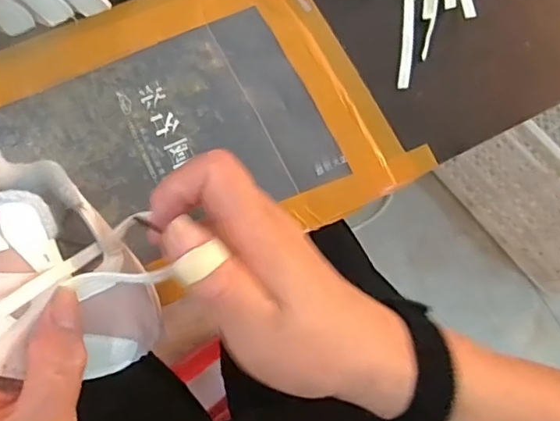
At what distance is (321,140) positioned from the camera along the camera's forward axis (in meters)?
0.373

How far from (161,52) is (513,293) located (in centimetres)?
102.9

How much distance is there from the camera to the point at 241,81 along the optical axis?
37.0 cm

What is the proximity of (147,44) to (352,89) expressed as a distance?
149 mm

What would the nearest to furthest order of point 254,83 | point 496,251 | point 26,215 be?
point 26,215
point 254,83
point 496,251

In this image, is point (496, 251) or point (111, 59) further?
point (496, 251)

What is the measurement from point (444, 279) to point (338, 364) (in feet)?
3.179

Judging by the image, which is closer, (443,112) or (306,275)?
(306,275)

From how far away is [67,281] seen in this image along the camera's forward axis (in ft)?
0.804

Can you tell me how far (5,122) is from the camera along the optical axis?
0.330 m

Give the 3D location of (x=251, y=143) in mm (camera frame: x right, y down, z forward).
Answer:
(-21, -46, 362)

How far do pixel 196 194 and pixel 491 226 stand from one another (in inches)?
42.80

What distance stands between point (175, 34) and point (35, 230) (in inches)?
7.80

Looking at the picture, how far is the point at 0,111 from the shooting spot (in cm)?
33.1

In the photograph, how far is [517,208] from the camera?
3.814 feet

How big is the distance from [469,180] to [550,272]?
0.228 metres

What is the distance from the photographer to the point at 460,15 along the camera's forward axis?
1.339ft

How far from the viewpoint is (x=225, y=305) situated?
0.229 meters

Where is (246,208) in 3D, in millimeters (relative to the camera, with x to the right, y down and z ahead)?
(-16, -2, 245)

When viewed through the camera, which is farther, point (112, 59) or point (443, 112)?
point (443, 112)

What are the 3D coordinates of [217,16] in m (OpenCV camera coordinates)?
(-0.046, -0.142, 0.377)

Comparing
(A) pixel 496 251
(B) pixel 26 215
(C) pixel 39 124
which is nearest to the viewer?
(B) pixel 26 215

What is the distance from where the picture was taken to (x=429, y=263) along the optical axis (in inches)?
46.29
